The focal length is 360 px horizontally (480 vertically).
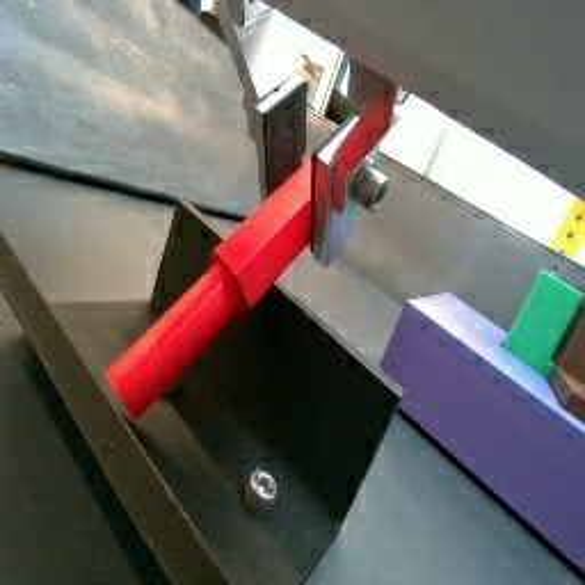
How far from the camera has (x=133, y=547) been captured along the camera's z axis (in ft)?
0.306

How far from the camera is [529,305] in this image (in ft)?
0.928

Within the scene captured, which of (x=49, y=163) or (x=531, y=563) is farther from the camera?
(x=49, y=163)

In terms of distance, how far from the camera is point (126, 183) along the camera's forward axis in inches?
12.17

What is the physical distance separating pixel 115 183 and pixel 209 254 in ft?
0.632

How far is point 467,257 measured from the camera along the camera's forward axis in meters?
0.496

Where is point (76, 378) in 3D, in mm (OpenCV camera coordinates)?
(-44, 14, 74)

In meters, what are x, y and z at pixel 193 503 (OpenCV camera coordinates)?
(-0.027, 0.046, 0.103)

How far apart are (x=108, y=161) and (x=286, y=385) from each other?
245 millimetres

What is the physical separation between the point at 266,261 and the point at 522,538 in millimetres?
187

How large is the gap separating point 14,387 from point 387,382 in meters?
0.121

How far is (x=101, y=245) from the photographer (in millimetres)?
216

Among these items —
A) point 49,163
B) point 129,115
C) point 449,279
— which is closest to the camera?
point 49,163

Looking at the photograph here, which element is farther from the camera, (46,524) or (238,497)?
(238,497)

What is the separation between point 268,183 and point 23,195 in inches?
6.68

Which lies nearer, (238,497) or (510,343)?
(238,497)

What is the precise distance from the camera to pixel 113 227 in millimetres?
245

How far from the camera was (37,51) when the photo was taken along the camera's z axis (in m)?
0.265

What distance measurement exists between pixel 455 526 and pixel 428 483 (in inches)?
0.84

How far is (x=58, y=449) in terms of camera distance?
0.104 meters

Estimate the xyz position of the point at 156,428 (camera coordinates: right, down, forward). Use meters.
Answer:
(-0.043, 0.034, 0.118)

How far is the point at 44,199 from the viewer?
226mm

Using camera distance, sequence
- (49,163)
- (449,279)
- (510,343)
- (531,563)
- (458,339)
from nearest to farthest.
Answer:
(531,563)
(458,339)
(49,163)
(510,343)
(449,279)
